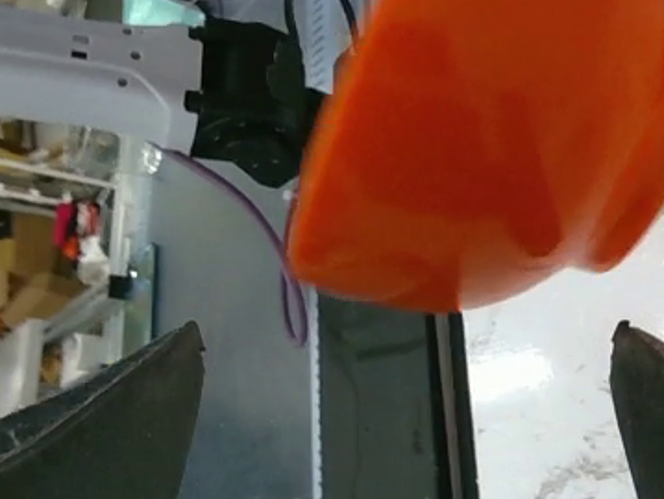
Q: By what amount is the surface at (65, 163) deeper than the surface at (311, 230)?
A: 371.2 cm
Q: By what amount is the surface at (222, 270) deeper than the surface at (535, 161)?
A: 59.9 cm
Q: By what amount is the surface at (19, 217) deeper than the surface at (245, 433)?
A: 293.1 cm
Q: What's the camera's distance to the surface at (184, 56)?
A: 43.7 cm
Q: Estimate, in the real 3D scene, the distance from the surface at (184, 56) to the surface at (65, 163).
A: 363.5 cm
